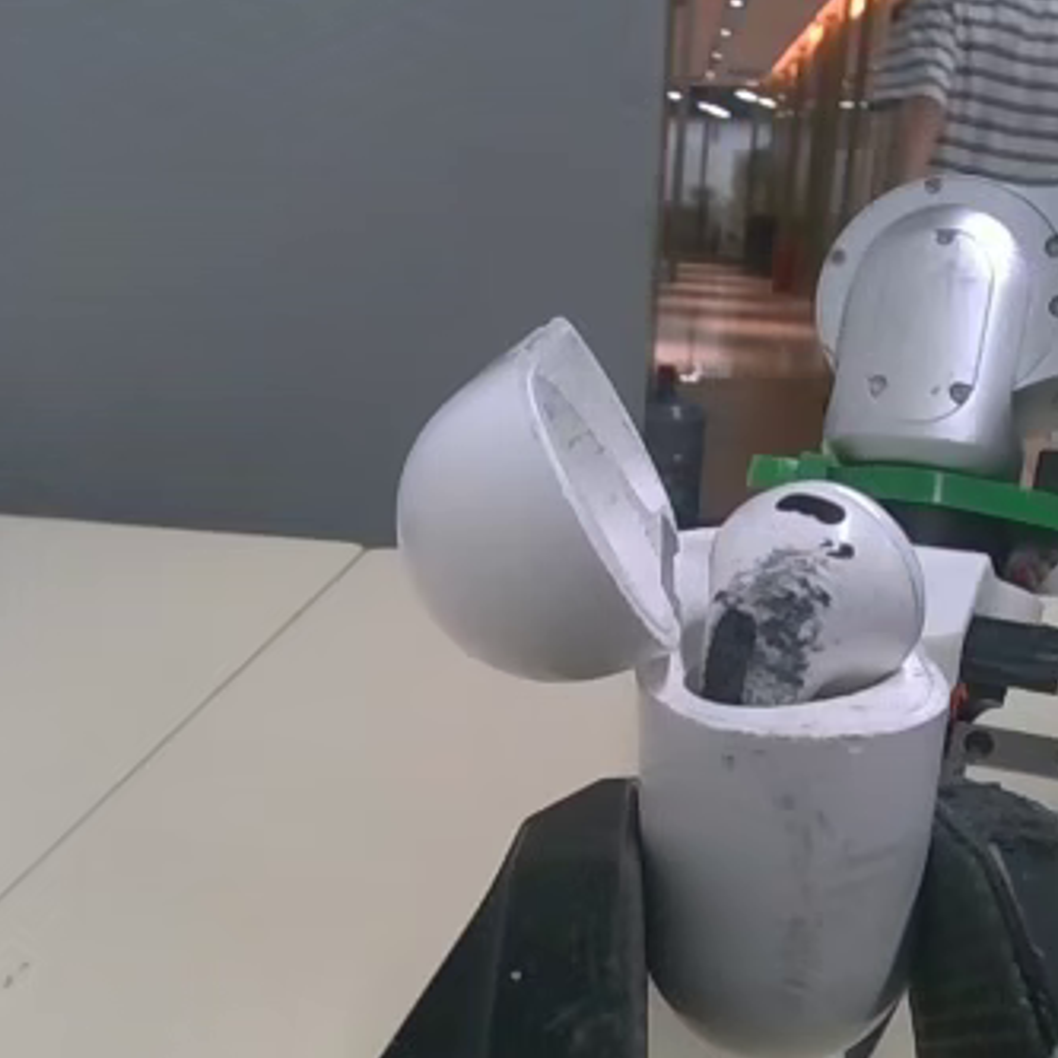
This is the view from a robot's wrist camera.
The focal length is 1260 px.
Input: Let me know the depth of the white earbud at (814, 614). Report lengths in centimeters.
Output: 7.8 centimeters
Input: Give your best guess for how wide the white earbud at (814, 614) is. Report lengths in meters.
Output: 0.014 meters
